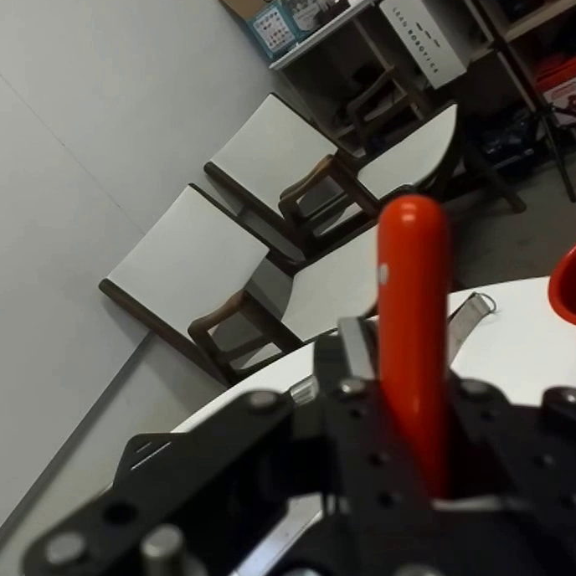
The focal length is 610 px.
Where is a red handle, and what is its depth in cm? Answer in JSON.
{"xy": [414, 237], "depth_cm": 11.4}
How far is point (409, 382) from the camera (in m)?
0.119
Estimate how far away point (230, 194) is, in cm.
211.9
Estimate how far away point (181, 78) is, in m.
2.139
